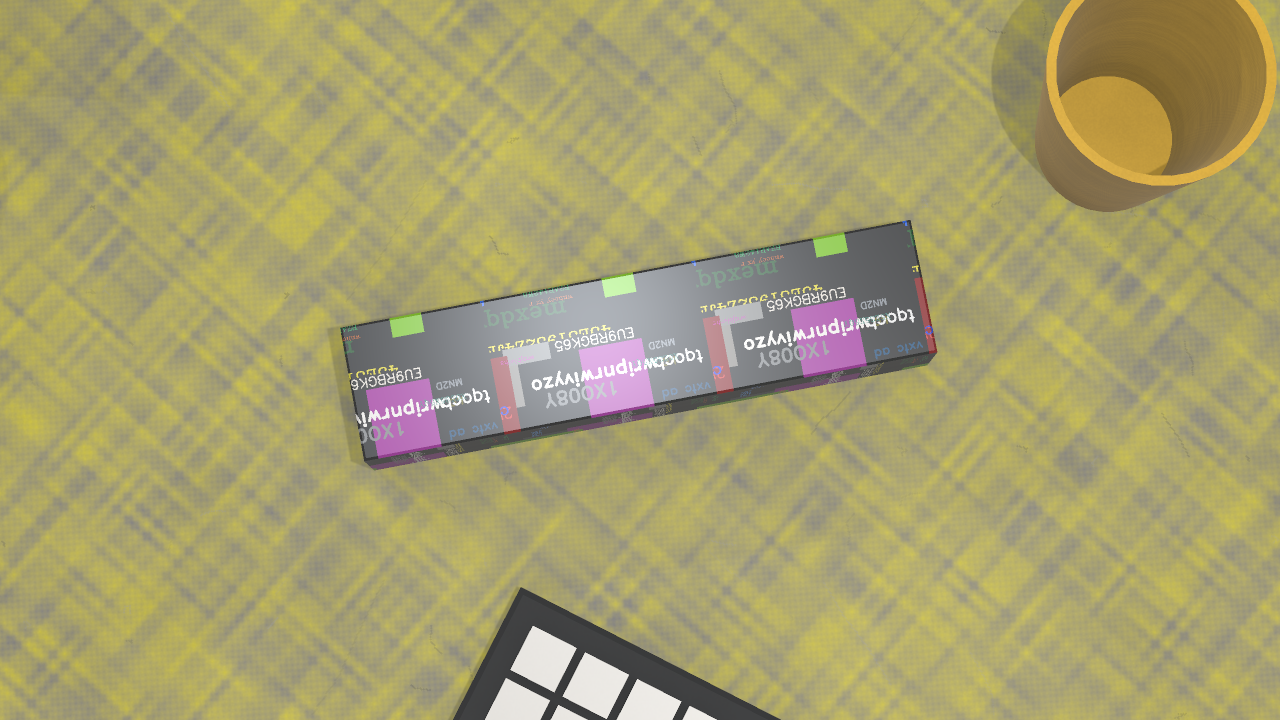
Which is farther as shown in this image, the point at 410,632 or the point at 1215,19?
the point at 410,632

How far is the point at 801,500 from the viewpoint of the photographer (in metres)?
1.035

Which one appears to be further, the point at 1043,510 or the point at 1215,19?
the point at 1043,510

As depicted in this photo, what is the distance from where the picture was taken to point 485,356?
3.285 ft

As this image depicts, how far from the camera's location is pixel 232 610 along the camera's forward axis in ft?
3.383

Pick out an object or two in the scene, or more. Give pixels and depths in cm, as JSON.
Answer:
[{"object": "box", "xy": [638, 345], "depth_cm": 100.1}]

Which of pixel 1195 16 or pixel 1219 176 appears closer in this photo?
pixel 1195 16

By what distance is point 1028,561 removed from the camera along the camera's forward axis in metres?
1.032

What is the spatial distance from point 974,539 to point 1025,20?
0.176 meters

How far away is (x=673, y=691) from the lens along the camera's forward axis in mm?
1014

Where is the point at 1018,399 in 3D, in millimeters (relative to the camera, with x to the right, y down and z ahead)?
(126, 13, 1038)

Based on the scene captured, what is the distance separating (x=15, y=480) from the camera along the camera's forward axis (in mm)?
1036

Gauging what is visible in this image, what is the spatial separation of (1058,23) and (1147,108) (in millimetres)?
117

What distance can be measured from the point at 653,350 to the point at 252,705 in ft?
0.584

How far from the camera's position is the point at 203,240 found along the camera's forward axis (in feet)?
3.429

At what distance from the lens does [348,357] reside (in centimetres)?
100.1

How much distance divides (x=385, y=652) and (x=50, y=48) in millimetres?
233

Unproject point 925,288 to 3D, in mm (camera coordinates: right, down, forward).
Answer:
(95, -24, 1043)
